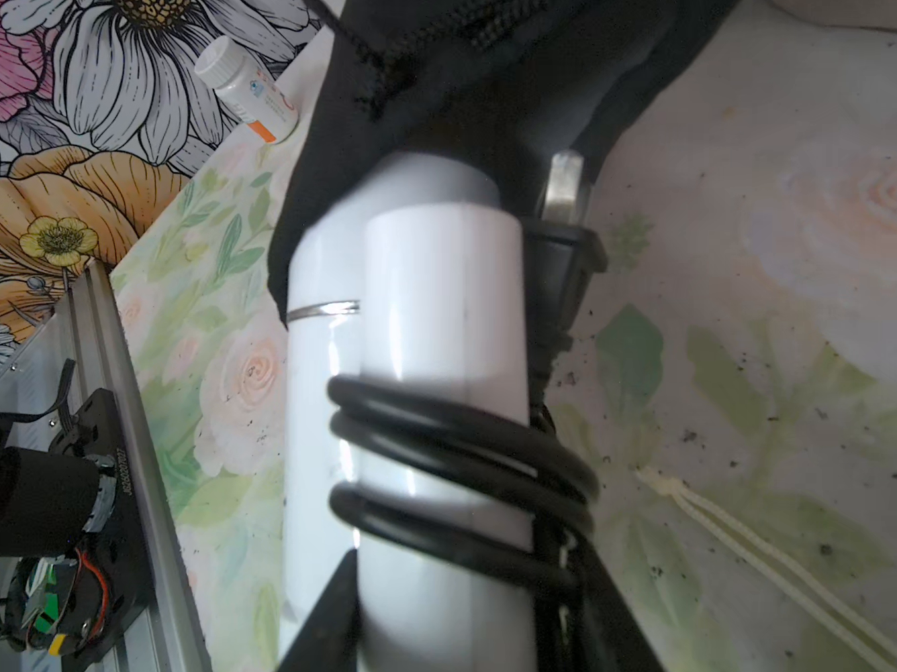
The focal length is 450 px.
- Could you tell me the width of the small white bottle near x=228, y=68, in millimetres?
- 41 mm.
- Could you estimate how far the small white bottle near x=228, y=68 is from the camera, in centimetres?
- 36.7 cm.
